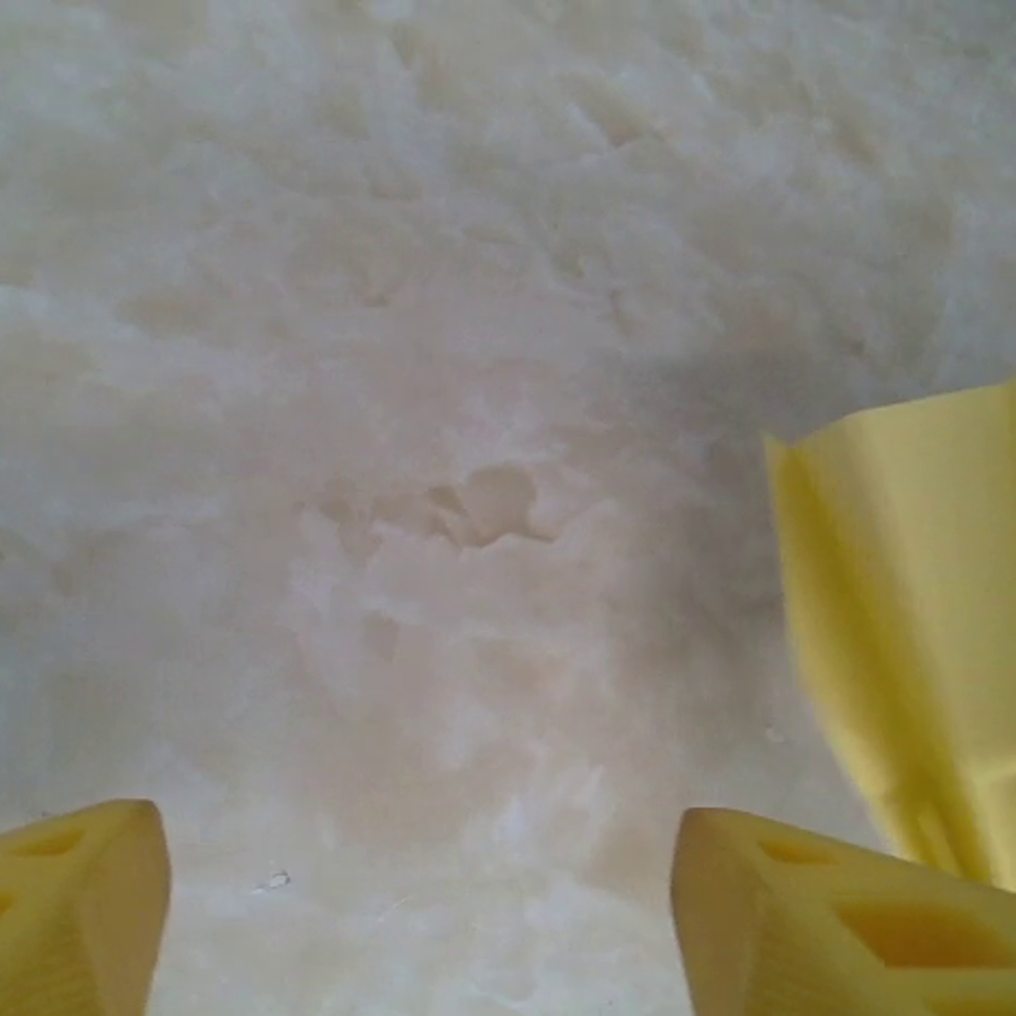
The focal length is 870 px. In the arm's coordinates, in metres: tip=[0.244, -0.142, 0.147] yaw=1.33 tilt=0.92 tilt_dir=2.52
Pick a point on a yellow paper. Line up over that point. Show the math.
Yellow paper: pixel (957, 525)
Where the gripper would land: (172, 859)
Offset right in the image ≈ 0.171 m
Offset up in the image ≈ 0.081 m
Image right, in the arm's axes = (cos(yaw), sin(yaw)) = (cos(1.33), sin(1.33)) = (0.238, 0.971)
Image up, in the arm's axes = (-sin(yaw), cos(yaw)) = (-0.971, 0.238)
Move = offset right × image right + offset up × image up = 0.171 × (0.238, 0.971) + 0.081 × (-0.971, 0.238) = (-0.038, 0.185) m
Goal = tip + move = (0.244, -0.142) + (-0.038, 0.185) = (0.206, 0.043) m
Distance to move = √((-0.038)² + 0.185²) = 0.189 m
Lined up before the move (within 0.02 m)? 0.189 ≥ 0.02, so no
